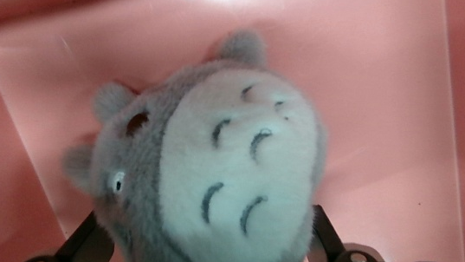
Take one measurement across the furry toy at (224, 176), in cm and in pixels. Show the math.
Real size ≈ 8.2 cm
Opposite edges: (104, 225), (324, 137)
Size in the image = √((324 - 104)² + (225 - 137)²) = 237 px
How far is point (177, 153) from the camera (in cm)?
10.0
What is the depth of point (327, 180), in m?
0.180
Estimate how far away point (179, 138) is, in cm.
10.1
